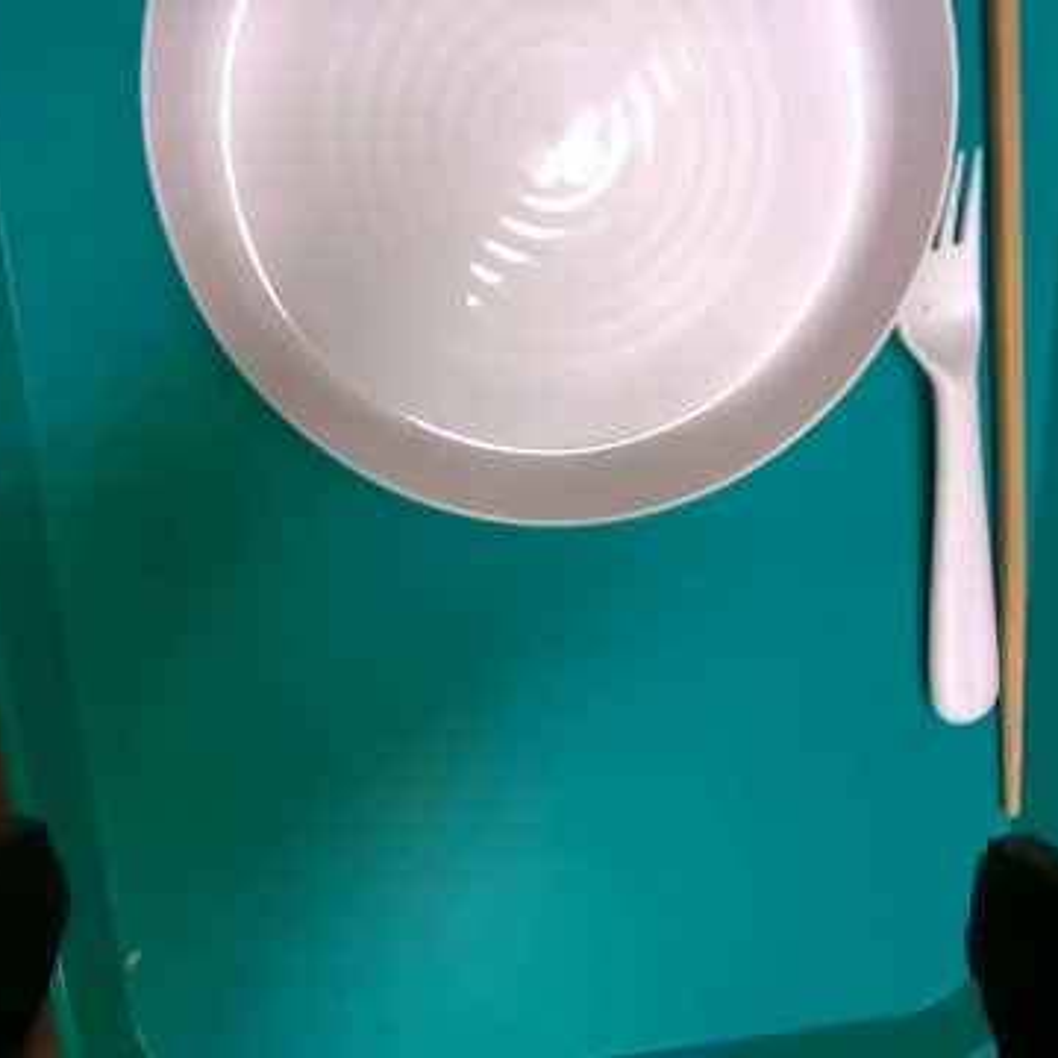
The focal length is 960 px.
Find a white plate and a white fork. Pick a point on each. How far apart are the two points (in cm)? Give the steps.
White plate: at (553, 216), depth: about 23.6 cm
White fork: at (938, 318), depth: about 25.1 cm
Gap in the image plane: about 10.4 cm
Depth gap = 25.1 - 23.6 = 1.5 cm
Straight-line distance = sqrt(gap in the image plane^2 + depth gap^2) = sqrt(10.4^2 + 1.5^2) = 10.5 cm
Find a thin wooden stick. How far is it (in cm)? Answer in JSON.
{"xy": [1009, 304], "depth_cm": 25.5}
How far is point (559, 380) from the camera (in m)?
0.245
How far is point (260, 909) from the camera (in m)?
0.277
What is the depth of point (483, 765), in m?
0.275
